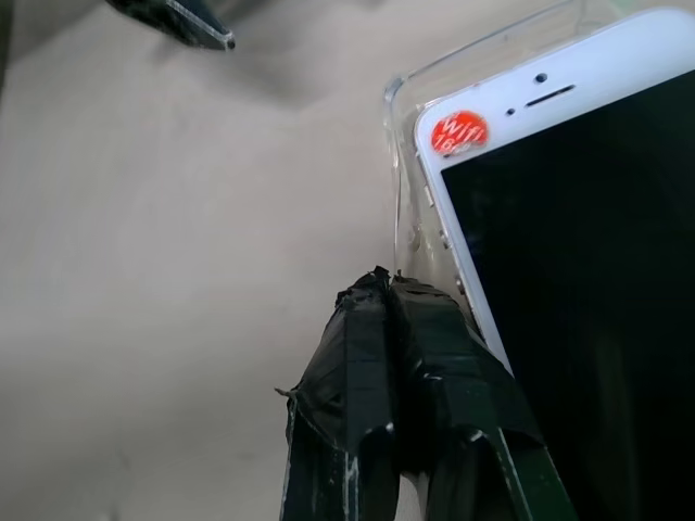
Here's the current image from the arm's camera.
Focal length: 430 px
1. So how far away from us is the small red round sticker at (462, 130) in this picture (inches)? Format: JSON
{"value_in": 4.0}
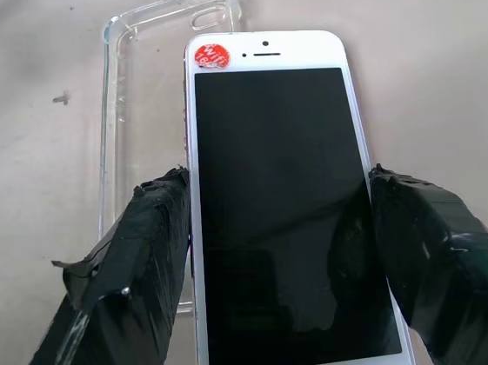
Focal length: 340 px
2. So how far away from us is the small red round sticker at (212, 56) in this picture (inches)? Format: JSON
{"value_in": 4.9}
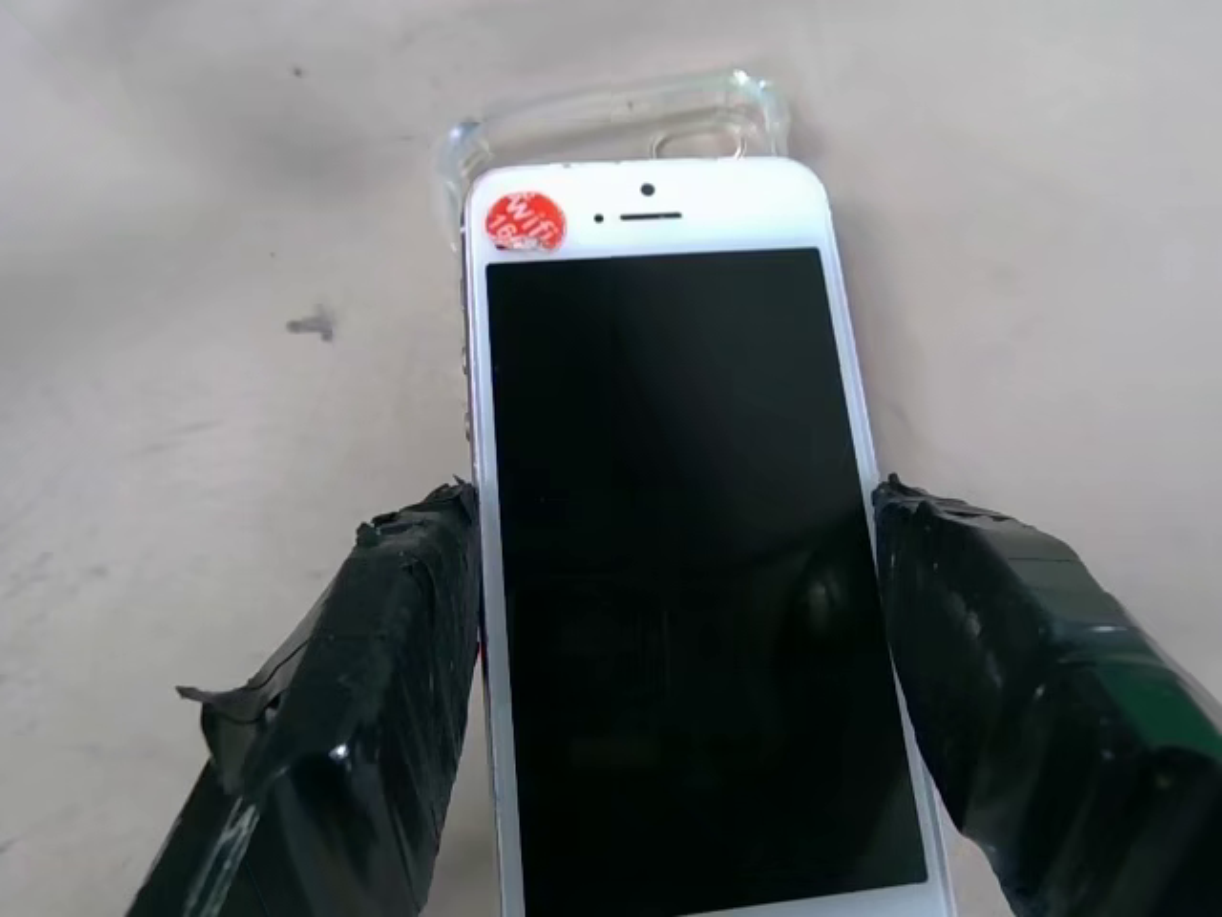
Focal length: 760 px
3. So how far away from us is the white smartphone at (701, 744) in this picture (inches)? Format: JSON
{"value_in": 3.5}
